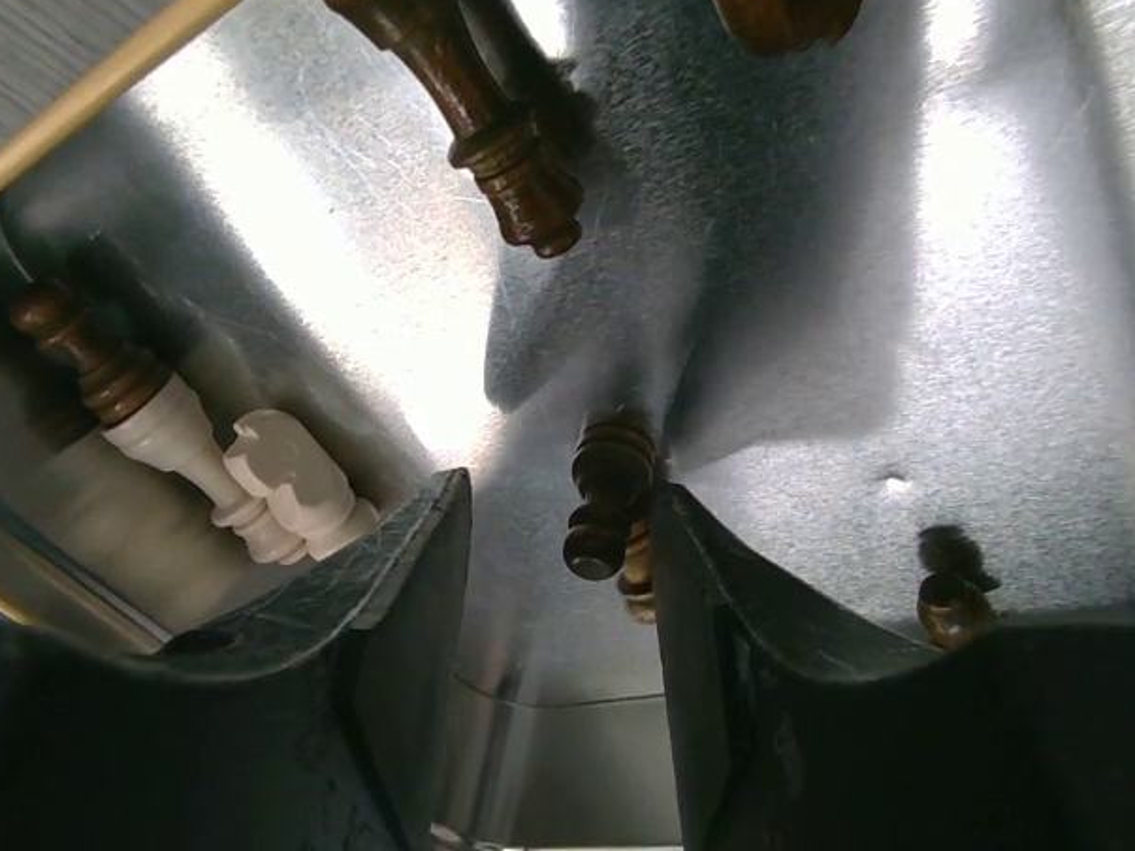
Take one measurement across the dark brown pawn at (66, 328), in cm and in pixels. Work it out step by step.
Actual size ≈ 2.7 cm
Edges: (27, 289), (141, 403)
Size in the image = sqrt((141 - 27)^2 + (403 - 289)^2) = 161 px
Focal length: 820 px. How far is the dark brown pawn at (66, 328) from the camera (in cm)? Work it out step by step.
Depth = focal length * actual size / size in the image = 820 * 2.7 / 161 = 13.8 cm
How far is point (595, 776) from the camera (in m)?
0.21
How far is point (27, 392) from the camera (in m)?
0.15
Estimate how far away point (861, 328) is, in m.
0.13
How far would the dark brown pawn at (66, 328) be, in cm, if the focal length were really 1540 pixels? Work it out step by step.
Depth = focal length * actual size / size in the image = 1540 * 2.7 / 161 = 25.8 cm
